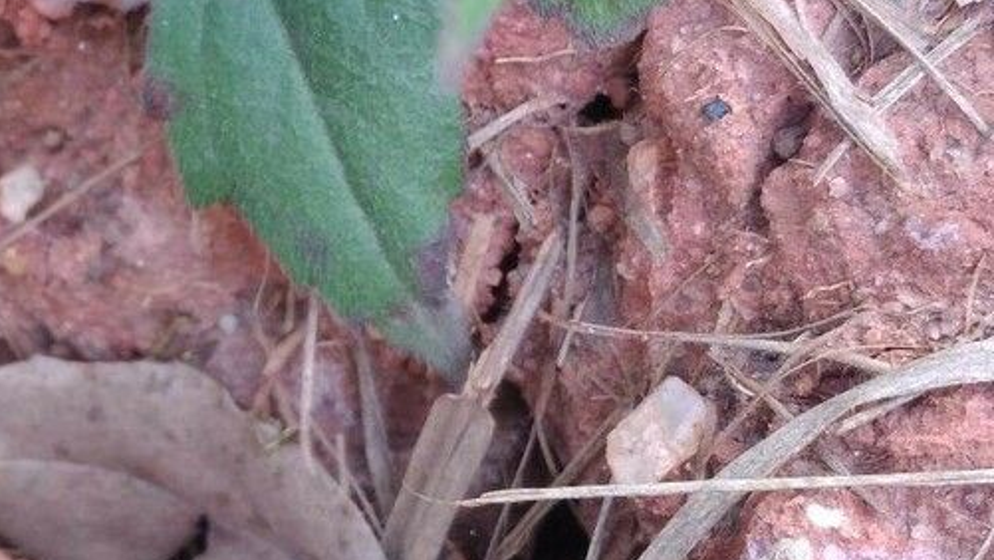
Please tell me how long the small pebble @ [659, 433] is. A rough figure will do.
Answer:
11 millimeters.
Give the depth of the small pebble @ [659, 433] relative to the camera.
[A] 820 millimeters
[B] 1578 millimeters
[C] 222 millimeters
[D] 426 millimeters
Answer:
C
